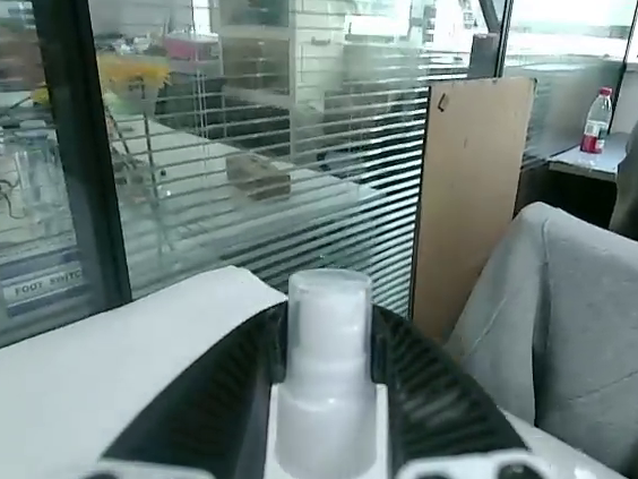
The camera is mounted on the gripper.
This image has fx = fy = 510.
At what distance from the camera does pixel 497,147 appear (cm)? 118.3 cm
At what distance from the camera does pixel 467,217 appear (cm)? 120.6 cm
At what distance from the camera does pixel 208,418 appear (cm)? 9.2 cm
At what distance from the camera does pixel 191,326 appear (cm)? 64.1 cm
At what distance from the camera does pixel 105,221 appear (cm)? 66.0 cm
